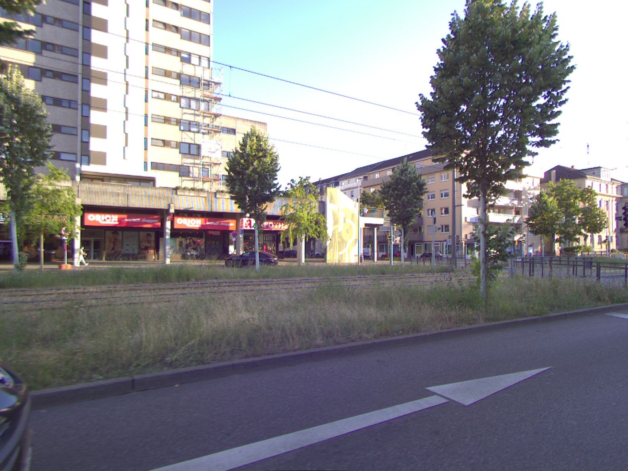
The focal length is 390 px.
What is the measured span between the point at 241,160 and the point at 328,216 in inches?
1005

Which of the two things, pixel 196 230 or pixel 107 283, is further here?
pixel 196 230

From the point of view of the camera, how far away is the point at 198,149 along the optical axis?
4842 centimetres

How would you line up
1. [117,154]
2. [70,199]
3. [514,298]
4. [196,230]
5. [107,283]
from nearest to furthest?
[514,298], [107,283], [70,199], [117,154], [196,230]

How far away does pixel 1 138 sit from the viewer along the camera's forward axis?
43.2ft

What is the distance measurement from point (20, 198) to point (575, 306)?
17.7 meters

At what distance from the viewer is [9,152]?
45.5 feet

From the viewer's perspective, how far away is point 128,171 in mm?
38711

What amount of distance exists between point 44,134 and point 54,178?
18543 millimetres

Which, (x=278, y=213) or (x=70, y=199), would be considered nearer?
(x=70, y=199)

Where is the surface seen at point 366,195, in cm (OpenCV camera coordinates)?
(709, -520, 5287)

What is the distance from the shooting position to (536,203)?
34.4 metres

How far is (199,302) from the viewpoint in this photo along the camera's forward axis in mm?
6890

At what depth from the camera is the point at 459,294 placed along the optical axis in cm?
834

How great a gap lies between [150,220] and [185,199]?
144 inches

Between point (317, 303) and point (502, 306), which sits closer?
point (317, 303)

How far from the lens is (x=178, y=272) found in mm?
15454

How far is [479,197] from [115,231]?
37886mm

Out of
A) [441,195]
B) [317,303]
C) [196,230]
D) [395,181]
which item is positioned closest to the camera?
[317,303]

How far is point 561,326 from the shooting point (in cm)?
681

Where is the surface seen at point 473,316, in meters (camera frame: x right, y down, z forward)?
(2.90, 1.41, 7.05)

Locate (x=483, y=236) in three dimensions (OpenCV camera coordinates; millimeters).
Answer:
(3998, 17, 9141)

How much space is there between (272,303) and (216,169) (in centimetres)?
5383
